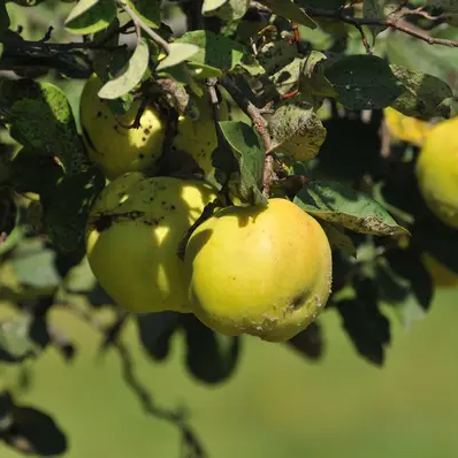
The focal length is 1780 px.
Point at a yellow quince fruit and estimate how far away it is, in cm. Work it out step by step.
Pixel: (259, 271)
Edge pixels: (185, 282), (330, 259)
Size in the image = √((330 - 185)² + (282 - 259)²) = 147 px
Actual size ≈ 7.9 cm
Depth = focal length × actual size / size in the image = 1780 × 7.9 / 147 = 95.7 cm
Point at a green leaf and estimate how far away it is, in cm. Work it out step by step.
Pixel: (346, 208)
Edge pixels: (299, 191), (406, 231)
Size in the image = √((406 - 299)² + (231 - 191)²) = 114 px
Actual size ≈ 6.3 cm
Depth = focal length × actual size / size in the image = 1780 × 6.3 / 114 = 98.4 cm
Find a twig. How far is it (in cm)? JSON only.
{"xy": [404, 28], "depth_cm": 103.6}
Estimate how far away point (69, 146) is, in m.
1.06
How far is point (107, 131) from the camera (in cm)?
108.7
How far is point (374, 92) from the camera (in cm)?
100.6
